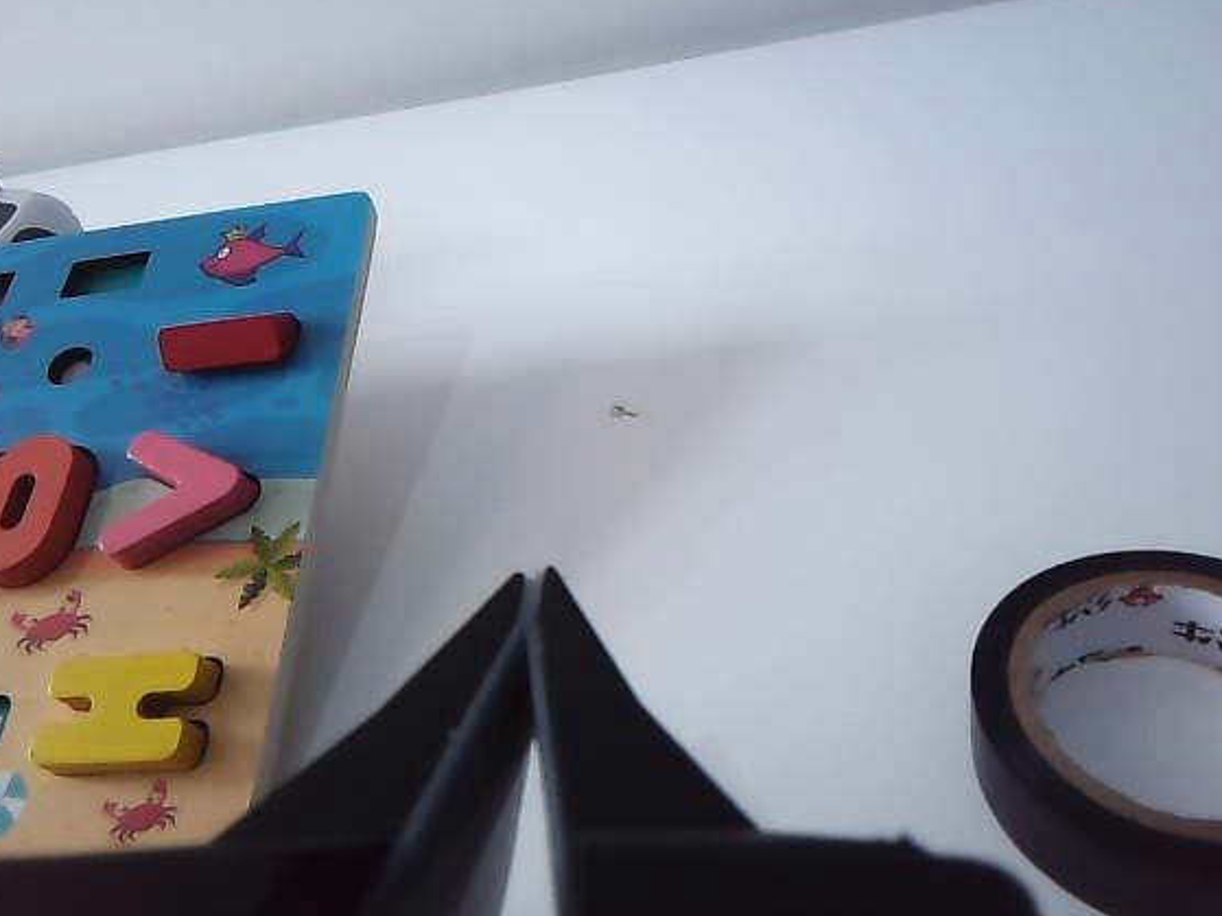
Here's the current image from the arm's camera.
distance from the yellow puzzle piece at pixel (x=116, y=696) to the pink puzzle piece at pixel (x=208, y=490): 4.7 cm
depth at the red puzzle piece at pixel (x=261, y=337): 24.6 cm
